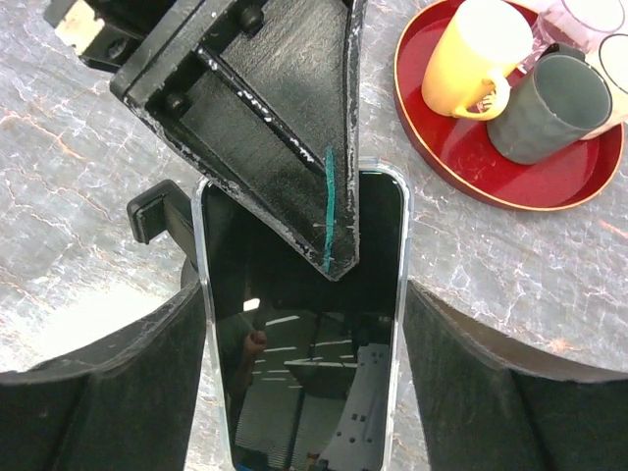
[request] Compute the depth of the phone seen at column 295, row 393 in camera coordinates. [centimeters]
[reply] It's 16.5 cm away.
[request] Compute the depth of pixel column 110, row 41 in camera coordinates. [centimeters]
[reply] It's 8.3 cm away.
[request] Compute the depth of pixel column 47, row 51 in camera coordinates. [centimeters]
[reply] It's 39.0 cm away.
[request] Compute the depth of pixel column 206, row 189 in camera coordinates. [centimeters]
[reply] It's 12.9 cm away.
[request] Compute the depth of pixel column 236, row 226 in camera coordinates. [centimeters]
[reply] It's 13.6 cm away.
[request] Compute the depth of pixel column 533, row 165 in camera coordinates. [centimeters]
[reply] It's 45.8 cm away.
